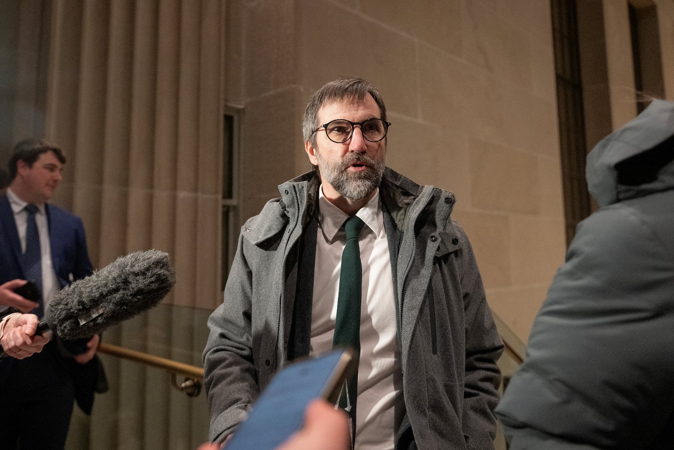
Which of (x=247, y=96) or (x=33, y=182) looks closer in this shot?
(x=33, y=182)

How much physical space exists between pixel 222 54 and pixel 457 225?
194 cm

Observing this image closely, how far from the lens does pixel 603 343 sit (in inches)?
26.3

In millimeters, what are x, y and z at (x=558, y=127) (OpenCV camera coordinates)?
(2584, -1141, 5621)

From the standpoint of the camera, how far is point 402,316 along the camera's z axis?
148cm

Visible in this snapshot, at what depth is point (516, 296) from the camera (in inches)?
175

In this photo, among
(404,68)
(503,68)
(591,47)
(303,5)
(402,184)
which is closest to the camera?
(402,184)

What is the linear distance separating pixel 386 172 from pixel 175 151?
1.37 meters

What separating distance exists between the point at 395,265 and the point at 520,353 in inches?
95.6

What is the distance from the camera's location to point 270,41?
296 centimetres

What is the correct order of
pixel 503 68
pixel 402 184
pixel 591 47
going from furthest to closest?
pixel 591 47
pixel 503 68
pixel 402 184

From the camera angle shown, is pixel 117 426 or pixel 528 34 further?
pixel 528 34

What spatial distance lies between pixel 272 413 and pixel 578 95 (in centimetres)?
667

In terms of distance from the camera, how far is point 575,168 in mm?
5977

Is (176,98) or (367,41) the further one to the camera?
(367,41)

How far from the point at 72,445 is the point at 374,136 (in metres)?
1.95

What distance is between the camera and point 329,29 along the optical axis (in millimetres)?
3062

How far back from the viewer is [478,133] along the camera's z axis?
427cm

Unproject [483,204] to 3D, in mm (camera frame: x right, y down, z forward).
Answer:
(1281, -181, 4215)

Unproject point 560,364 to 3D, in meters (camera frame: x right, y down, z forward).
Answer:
(0.32, 0.20, 0.70)

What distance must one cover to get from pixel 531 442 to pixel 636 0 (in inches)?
305

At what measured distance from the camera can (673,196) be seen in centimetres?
68

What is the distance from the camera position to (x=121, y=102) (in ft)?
8.07
